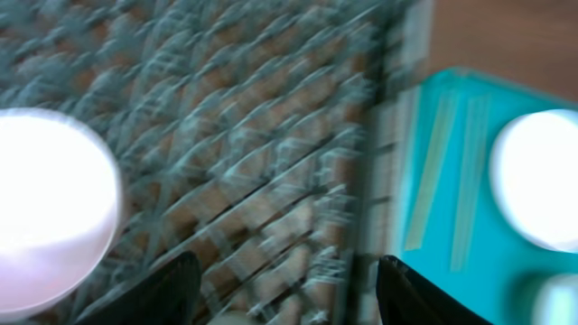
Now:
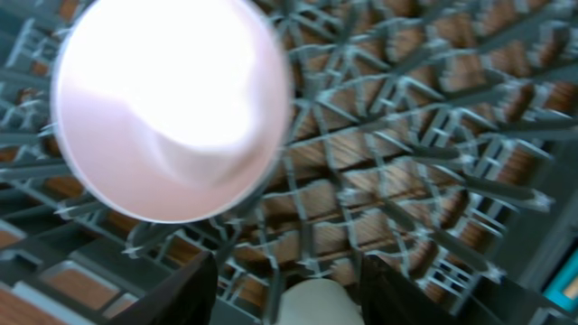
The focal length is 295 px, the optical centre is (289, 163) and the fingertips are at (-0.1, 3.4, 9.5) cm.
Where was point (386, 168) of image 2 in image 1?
[294, 211]
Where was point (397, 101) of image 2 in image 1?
[278, 163]
